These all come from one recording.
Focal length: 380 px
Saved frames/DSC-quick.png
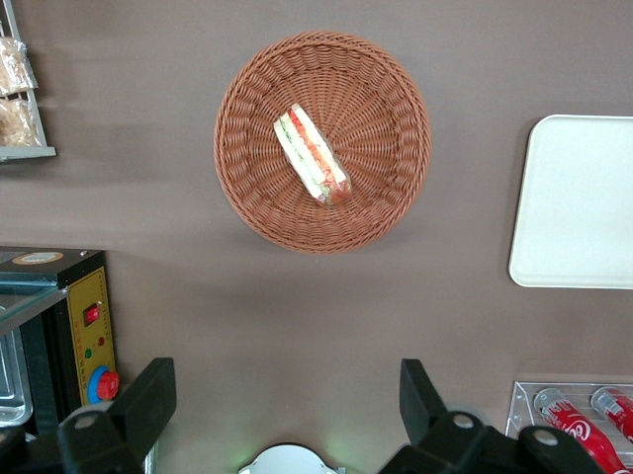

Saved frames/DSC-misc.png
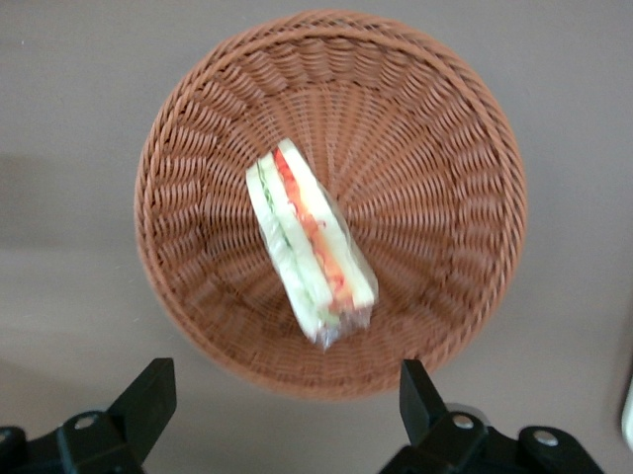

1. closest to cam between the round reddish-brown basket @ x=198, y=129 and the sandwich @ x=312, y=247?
the sandwich
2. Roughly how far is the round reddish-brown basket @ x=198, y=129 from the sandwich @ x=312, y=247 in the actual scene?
0.14 m
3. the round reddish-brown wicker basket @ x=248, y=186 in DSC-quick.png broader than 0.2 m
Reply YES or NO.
YES
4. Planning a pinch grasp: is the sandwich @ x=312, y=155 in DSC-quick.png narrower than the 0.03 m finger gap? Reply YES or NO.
NO
